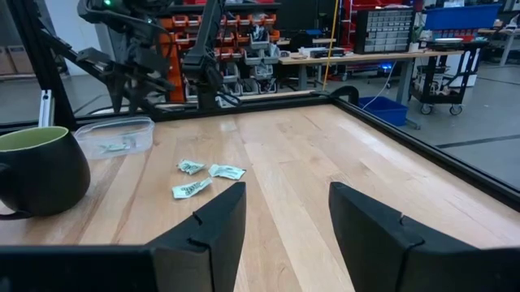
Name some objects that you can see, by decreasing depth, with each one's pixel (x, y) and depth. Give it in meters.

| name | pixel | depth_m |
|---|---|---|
| cardboard box | [6, 66] | 4.580 |
| blue plastic bin | [394, 113] | 2.592 |
| blue plastic bin | [479, 16] | 2.453 |
| gray storage bin | [249, 87] | 2.434 |
| gray storage bin | [261, 71] | 2.322 |
| gray storage bin | [271, 55] | 2.273 |
| gray storage bin | [253, 61] | 2.221 |
| gray storage bin | [262, 45] | 2.204 |
| clear plastic container | [113, 138] | 0.583 |
| wooden workbench | [290, 157] | 0.487 |
| white green packet | [190, 167] | 0.461 |
| white green packet | [230, 172] | 0.443 |
| white green packet | [185, 191] | 0.396 |
| black mug | [45, 171] | 0.325 |

